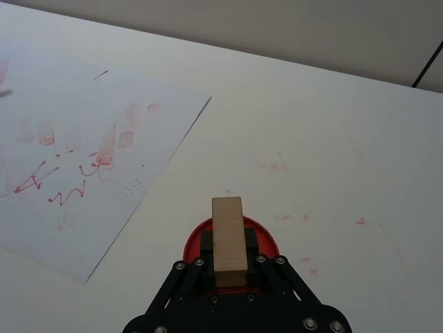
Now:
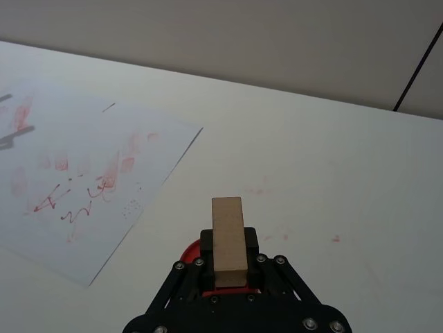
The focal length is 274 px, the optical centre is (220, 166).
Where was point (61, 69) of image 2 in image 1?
[42, 30]
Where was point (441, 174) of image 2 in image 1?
out of view
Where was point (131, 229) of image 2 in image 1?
[134, 212]
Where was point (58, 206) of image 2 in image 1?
[44, 186]
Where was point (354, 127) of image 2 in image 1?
[374, 103]
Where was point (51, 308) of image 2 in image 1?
[41, 308]
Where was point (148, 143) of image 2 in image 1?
[148, 115]
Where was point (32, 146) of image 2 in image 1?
[10, 116]
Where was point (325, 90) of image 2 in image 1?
[340, 63]
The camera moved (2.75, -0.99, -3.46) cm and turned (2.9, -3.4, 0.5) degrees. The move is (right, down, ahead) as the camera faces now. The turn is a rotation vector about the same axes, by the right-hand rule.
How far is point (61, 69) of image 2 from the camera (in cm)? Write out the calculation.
In image 1: (42, 30)
Lens distortion: small
With the camera's turn undone = (42, 30) rotated by (-2.9, 3.4, -0.5) degrees = (67, 53)
Disparity in y = 53 - 69 = -16 px
Pixels from centre = 53 - 166 = -113 px
Depth = (focal length * move down - pixels from centre * move ahead) / disparity = (274 * (-0.99) - (-113) * (-3.46)) / (-16) = (-271.26 - 390.98) / (-16) = -662.24 / (-16) = 41.4 cm
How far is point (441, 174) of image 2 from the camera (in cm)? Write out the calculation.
In image 1: out of view, so can't triangulate
Depth: about 28.9 cm
